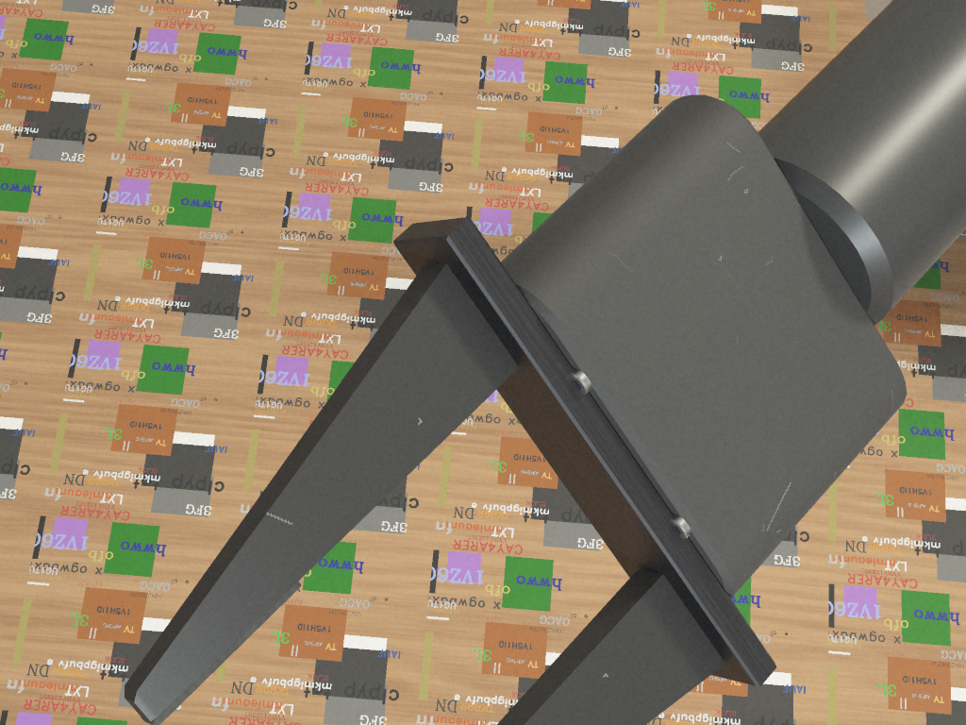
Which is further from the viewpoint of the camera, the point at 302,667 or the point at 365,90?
the point at 365,90

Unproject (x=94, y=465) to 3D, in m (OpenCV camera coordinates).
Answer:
(-0.316, 0.084, 1.477)

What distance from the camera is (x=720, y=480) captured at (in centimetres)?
32.6

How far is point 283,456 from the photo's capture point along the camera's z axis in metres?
1.49

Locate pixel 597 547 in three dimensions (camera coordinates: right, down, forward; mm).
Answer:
(92, 149, 1458)

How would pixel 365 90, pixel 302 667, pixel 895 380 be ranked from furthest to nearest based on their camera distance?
pixel 365 90
pixel 302 667
pixel 895 380

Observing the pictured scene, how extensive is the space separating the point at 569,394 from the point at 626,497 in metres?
0.02

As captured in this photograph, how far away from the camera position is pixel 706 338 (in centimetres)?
32.4

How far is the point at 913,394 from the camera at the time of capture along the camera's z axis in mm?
1523

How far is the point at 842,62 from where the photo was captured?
1.168 feet

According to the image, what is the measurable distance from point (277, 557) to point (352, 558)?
116.7cm

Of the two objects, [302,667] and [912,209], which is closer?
[912,209]

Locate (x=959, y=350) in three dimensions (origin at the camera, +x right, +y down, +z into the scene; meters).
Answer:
(0.405, -0.010, 1.541)

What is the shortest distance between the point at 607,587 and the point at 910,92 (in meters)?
1.12

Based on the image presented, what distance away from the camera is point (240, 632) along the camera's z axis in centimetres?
28.8

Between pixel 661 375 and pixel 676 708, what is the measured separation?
44.24 inches

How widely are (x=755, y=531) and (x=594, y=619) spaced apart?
0.03m

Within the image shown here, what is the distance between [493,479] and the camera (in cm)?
148.1

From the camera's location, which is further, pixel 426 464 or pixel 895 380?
pixel 426 464

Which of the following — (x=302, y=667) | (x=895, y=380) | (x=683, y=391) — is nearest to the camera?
(x=683, y=391)

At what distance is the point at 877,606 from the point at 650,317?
1179mm

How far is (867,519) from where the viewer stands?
58.05 inches

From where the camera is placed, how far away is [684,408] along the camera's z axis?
322 millimetres
